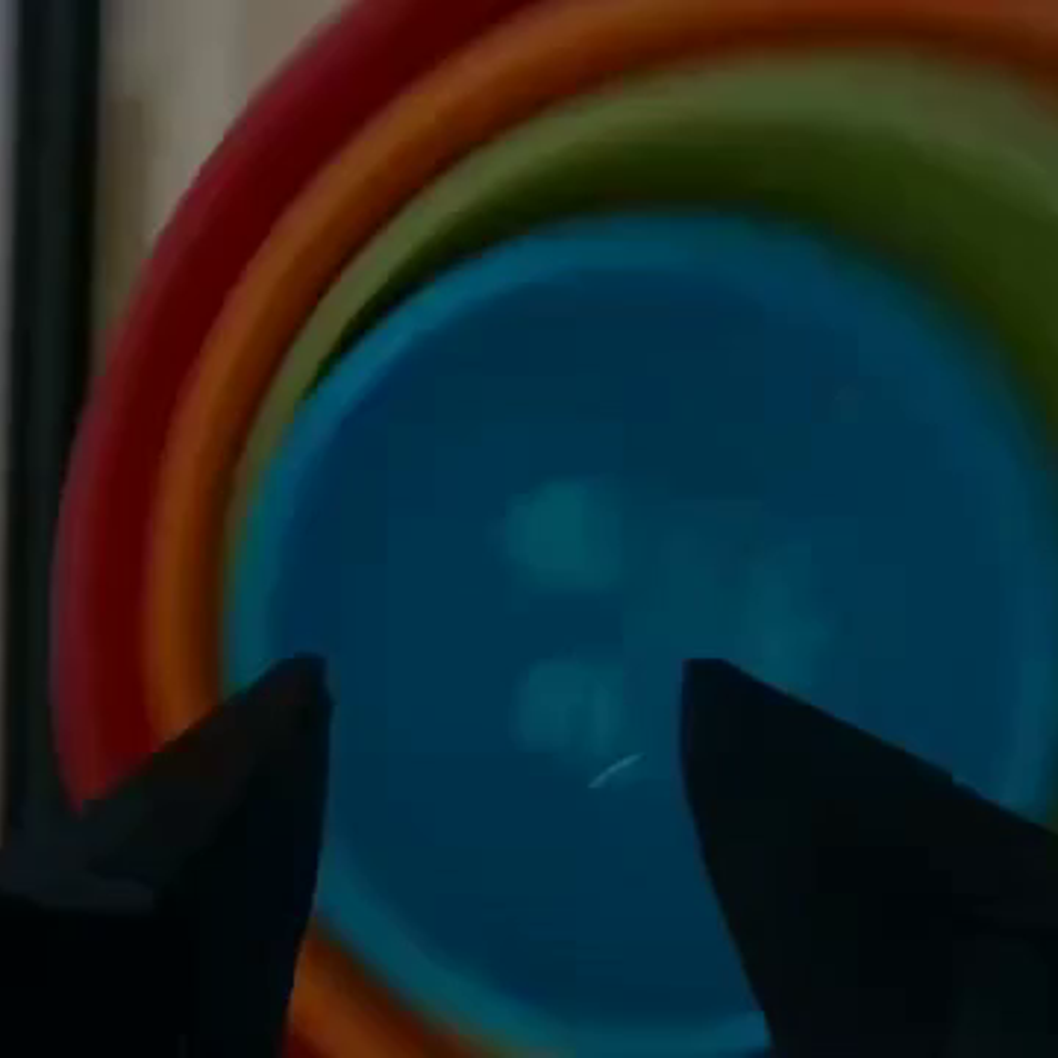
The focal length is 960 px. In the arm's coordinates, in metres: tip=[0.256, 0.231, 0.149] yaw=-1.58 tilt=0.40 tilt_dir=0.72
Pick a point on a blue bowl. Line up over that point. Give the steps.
Blue bowl: pixel (674, 589)
Going straight down, the gripper lands at: (616, 604)
Error right in the picture: about 0.011 m
Error up in the picture: about 0.003 m
Picture right, in the arm's axes = (cos(yaw), sin(yaw)) = (cos(-1.58), sin(-1.58)) = (-0.009, -1.000)
Picture up, in the arm's axes = (-sin(yaw), cos(yaw)) = (1.000, -0.009)
Move = error right * picture right + error up * picture up = 0.011 * (-0.009, -1.000) + 0.003 * (1.000, -0.009) = (0.003, -0.011) m
New position = tip + move = (0.256, 0.231) + (0.003, -0.011) = (0.259, 0.220) m
Distance to move = sqrt(0.003^2 + (-0.011)^2) = 0.011 m
Lined up before the move (within 0.02 m)? 0.011 < 0.02, so yes
